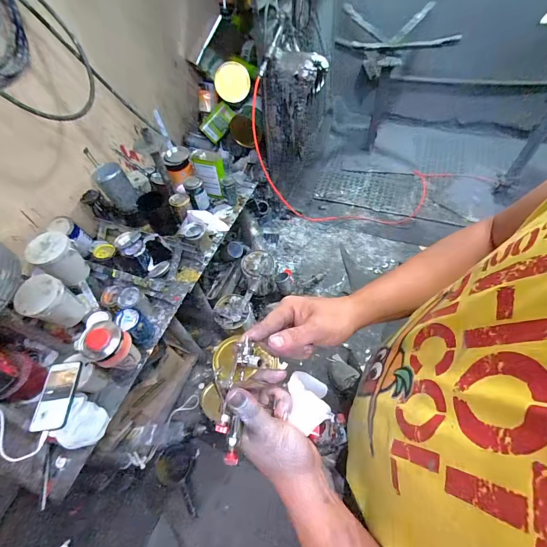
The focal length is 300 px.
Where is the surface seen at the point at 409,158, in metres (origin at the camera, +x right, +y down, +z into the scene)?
(0.968, -0.822, 2.147)

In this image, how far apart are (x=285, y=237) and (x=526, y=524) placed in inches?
67.39

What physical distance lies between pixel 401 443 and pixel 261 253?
1.283 metres

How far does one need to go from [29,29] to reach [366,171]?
180.9 cm

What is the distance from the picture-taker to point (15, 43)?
0.828 metres

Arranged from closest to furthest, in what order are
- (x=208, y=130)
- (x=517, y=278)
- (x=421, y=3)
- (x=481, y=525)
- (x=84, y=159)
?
1. (x=481, y=525)
2. (x=517, y=278)
3. (x=84, y=159)
4. (x=208, y=130)
5. (x=421, y=3)

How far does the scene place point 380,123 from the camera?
2260 mm

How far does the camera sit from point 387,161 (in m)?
2.134

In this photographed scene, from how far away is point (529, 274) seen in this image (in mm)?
211

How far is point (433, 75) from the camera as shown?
1966 millimetres

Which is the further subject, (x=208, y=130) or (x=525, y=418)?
(x=208, y=130)

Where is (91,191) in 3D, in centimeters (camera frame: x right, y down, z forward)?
(-67.4, -30.2, 111.1)

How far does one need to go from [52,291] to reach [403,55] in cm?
199.9

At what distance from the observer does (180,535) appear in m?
1.095

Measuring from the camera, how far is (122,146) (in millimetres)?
1222

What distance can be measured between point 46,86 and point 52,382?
890 mm

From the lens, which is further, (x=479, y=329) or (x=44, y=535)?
(x=44, y=535)

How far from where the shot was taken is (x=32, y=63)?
892mm

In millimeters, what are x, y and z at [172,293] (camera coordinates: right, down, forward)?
(-340, 66, 1009)

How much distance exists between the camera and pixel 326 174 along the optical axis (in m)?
2.025

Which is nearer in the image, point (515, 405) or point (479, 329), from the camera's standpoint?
point (515, 405)

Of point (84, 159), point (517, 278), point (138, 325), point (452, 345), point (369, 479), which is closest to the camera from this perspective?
point (517, 278)

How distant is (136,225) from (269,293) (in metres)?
0.706
